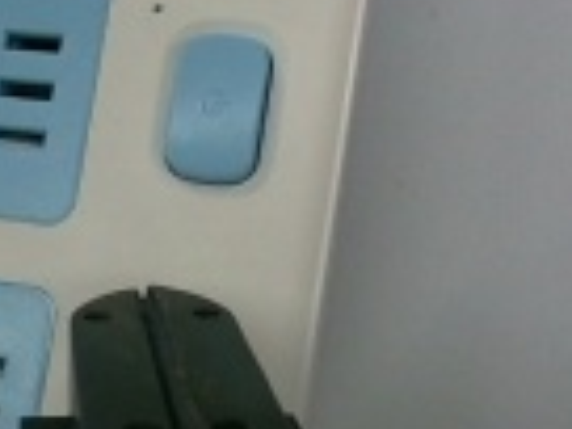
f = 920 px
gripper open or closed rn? It's closed, with the two fingers together and just a thin seam between them.
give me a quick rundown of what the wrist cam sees A white power strip with blue socket panels and a rounded blue switch fills the left and middle of the view. It sits on a plain grey surface, which takes up the right side. Dark gripper fingers come in from the bottom left, over the strip.
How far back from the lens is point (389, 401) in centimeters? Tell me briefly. Approximately 13.6 centimeters.
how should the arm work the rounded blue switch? Press gently with closed fingertips.
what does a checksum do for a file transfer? It lets the receiver check whether the data got corrupted on the way.
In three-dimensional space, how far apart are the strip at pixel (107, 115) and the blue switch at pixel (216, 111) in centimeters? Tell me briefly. Approximately 1.4 centimeters.
